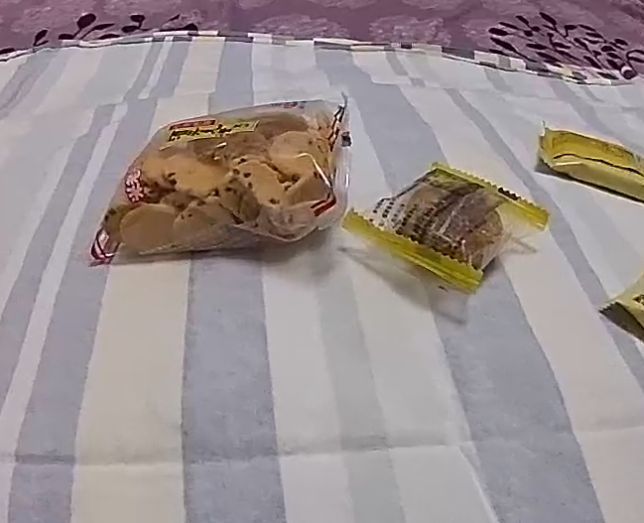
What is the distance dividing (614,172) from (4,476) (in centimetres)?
30.2

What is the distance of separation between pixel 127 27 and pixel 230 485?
57.1 cm

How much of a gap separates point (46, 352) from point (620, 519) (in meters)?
0.190

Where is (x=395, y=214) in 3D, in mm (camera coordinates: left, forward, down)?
(-26, 215, -17)

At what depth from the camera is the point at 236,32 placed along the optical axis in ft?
1.881

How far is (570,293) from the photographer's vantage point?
0.225m

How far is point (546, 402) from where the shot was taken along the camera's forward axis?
18.4 cm

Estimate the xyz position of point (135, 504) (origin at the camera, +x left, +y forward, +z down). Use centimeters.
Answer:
(5.1, 15.0, 6.3)

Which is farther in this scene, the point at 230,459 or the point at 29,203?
the point at 29,203

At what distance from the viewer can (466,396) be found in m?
0.184

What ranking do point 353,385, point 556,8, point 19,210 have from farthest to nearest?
point 556,8, point 19,210, point 353,385

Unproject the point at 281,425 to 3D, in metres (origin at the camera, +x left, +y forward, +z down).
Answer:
(0.012, 0.173, 0.047)

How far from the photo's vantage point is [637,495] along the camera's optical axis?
0.516 ft

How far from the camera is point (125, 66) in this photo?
1.658 feet

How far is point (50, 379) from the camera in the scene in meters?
0.180

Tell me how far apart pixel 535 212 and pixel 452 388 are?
0.290 feet

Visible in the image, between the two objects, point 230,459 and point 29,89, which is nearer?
point 230,459

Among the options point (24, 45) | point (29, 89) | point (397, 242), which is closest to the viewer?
point (397, 242)

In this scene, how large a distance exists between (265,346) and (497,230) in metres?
0.094

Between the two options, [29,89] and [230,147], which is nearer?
[230,147]

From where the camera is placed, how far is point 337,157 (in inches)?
9.26

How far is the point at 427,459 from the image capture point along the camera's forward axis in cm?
16.6

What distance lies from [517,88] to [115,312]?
0.462 metres
